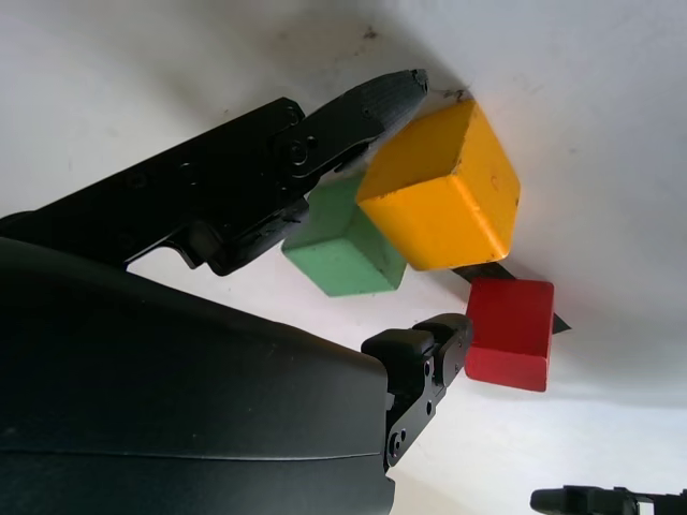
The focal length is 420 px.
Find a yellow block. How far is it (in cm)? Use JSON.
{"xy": [440, 188], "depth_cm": 15.3}
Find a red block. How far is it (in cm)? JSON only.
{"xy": [509, 310], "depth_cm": 23.9}
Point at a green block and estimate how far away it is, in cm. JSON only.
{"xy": [337, 249], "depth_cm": 20.9}
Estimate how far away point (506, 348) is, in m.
0.226
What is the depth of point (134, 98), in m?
0.243
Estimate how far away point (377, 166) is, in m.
0.184
